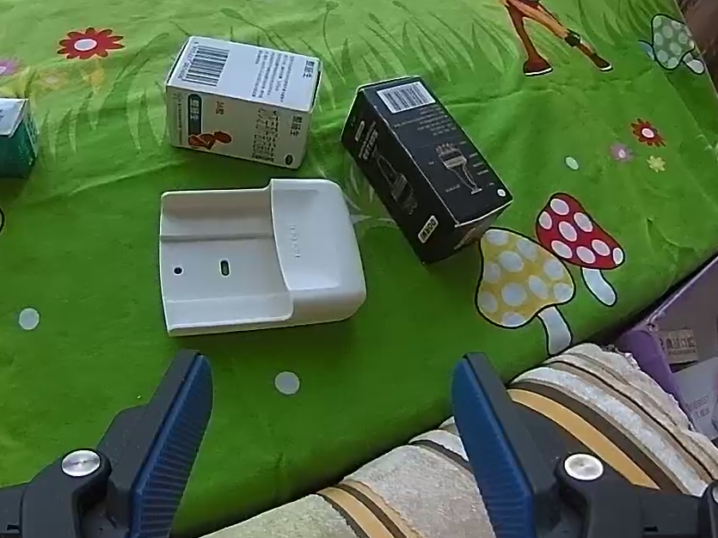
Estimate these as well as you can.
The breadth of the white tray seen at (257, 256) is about 3.4 in.
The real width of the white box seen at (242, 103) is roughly 2.6 in.
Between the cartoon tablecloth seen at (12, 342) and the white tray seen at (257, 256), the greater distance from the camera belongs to the white tray.
